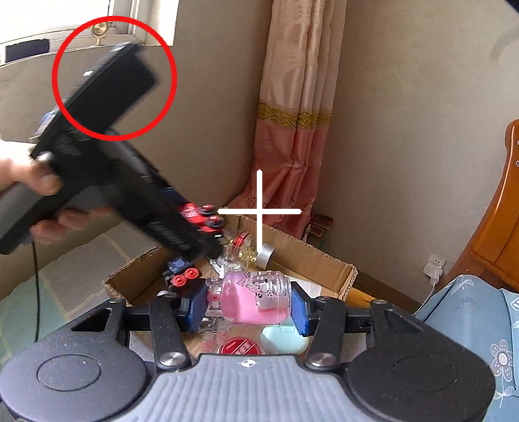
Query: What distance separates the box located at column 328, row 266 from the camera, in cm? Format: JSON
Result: {"answer_cm": 37}
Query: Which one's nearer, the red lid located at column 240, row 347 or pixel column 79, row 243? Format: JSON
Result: {"answer": "red lid located at column 240, row 347"}
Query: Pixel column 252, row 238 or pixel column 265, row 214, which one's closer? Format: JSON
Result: {"answer": "pixel column 252, row 238"}
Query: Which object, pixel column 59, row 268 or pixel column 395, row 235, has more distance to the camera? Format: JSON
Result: {"answer": "pixel column 395, row 235"}
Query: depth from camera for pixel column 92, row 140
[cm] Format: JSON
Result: {"answer_cm": 11}
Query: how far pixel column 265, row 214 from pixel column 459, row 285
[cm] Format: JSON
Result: {"answer_cm": 75}
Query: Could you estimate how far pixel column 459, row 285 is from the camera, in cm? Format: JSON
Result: {"answer_cm": 65}
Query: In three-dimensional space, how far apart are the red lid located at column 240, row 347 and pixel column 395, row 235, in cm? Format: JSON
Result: {"answer_cm": 96}
